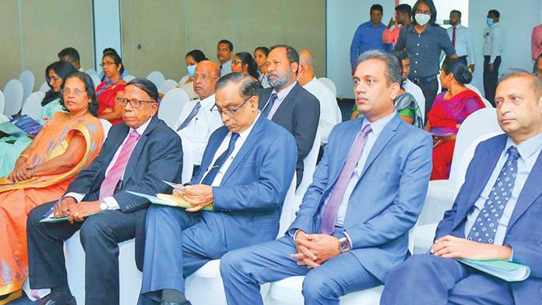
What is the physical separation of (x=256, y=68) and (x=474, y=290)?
441cm

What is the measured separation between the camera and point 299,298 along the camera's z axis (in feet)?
8.85

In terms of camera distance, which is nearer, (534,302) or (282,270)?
(534,302)

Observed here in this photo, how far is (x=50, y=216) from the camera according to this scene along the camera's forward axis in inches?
144

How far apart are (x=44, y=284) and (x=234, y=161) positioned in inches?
46.9

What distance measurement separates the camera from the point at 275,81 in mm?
4460

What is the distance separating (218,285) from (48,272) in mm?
1049

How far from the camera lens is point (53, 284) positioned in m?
3.69

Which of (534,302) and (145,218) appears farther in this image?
(145,218)

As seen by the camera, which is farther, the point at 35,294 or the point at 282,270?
the point at 35,294

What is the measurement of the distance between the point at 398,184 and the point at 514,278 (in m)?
0.70

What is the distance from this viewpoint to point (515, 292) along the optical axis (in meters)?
2.27

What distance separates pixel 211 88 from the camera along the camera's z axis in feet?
16.3

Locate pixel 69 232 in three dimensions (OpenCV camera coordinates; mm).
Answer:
(-998, 395, 3662)

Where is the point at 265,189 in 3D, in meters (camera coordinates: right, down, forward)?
(-0.02, 0.16, 3.14)

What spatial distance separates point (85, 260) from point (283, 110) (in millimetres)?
1431

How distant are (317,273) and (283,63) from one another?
217 cm

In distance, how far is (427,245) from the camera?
326 centimetres

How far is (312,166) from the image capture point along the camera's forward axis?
3.92m

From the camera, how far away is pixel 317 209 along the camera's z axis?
2.95 metres

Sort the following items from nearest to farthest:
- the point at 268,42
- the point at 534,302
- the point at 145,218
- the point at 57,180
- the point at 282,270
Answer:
the point at 534,302
the point at 282,270
the point at 145,218
the point at 57,180
the point at 268,42

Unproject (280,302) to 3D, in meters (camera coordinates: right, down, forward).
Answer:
(0.04, 0.56, 2.78)

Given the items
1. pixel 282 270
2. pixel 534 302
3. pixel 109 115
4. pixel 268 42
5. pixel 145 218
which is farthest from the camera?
pixel 268 42
